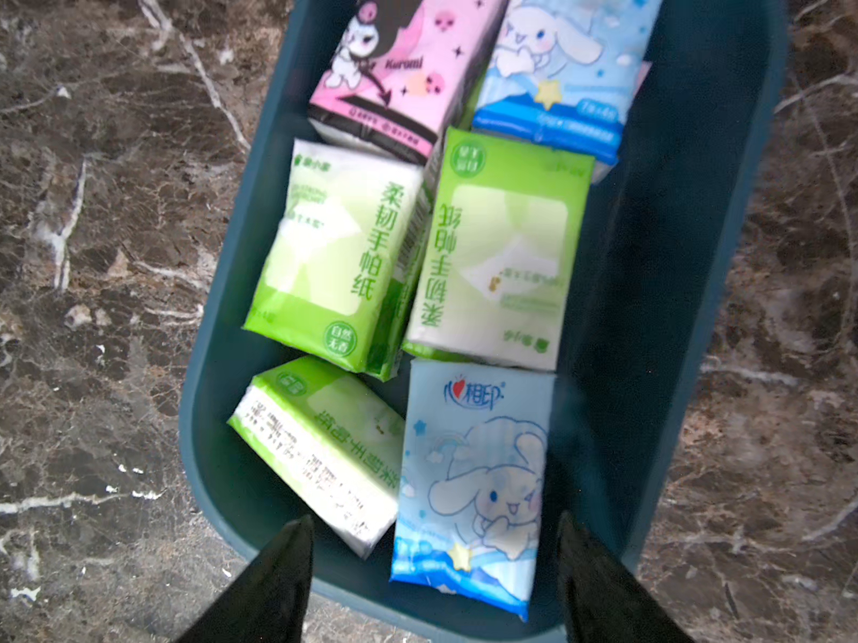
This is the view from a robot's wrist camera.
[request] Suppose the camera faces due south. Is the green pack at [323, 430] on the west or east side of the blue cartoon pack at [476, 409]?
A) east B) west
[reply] A)
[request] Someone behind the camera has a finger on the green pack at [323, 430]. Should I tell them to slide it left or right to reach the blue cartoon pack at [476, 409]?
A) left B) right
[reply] B)
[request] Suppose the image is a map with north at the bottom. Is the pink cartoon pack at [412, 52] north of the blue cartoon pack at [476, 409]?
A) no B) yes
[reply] A)
